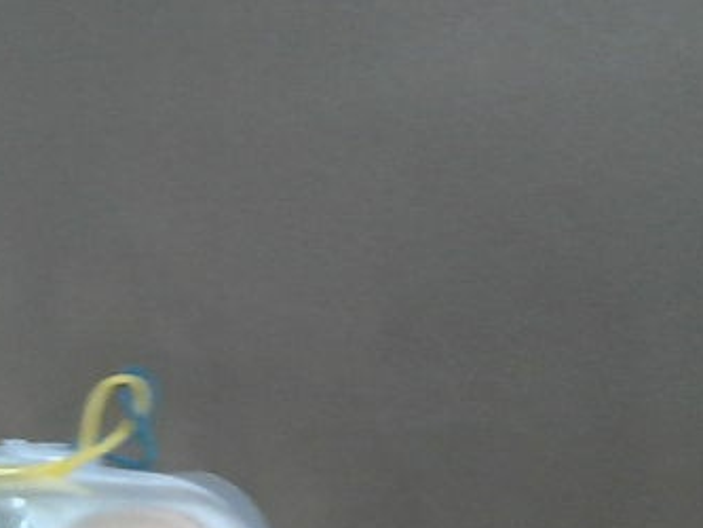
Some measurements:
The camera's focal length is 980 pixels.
The actual distance between point x=602, y=227 and point x=245, y=174 is close to 9.1 cm.
Measured from the camera, point x=51, y=205 is 26.4 cm away.
The direct distance between point x=473, y=24 and point x=51, y=205 works out to 12.1 cm.
Point x=393, y=30 lies at roughly 26.0 cm from the camera.
In this image, the depth of point x=195, y=461 is roughly 25.2 cm.
The scene depth at point x=22, y=419 is 25.8 cm.
Along the camera's viewing axis, point x=473, y=24 is 25.8 cm out.
